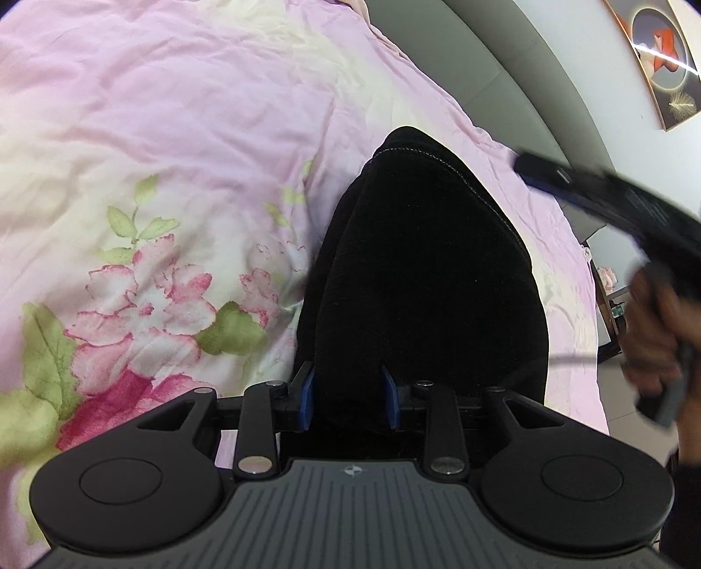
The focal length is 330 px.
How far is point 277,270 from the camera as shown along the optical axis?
0.724 ft

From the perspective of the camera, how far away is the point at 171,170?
18.5 cm

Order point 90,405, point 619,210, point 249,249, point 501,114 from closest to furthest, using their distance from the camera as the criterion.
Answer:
point 90,405, point 619,210, point 249,249, point 501,114

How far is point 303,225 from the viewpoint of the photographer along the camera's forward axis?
0.26 metres

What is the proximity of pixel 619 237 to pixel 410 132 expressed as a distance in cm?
194.6

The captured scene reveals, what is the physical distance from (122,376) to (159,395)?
2.2 centimetres

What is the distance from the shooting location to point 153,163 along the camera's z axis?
0.576 feet

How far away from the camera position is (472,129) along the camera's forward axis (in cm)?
80.4

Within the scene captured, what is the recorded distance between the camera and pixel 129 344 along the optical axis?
0.432 ft

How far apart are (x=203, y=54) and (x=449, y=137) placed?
22.39 inches

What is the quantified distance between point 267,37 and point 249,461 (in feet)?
1.55

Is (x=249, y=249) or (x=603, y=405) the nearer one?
(x=249, y=249)

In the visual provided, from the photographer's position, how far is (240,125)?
24.7 cm

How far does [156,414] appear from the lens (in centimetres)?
7.7

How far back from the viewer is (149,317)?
0.476 ft

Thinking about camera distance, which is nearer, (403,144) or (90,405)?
(90,405)

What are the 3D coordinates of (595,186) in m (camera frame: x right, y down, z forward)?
(0.141, -0.062, 0.144)

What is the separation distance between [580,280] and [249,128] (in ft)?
3.68

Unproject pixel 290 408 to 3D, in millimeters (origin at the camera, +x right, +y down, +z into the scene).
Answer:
(-19, 35, 93)

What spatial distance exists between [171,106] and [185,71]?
0.187 feet

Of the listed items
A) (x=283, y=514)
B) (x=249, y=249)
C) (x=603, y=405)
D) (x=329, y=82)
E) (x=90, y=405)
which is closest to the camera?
(x=283, y=514)

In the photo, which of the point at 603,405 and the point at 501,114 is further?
the point at 603,405

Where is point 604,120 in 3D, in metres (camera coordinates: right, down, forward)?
(1.181, -0.806, 1.026)
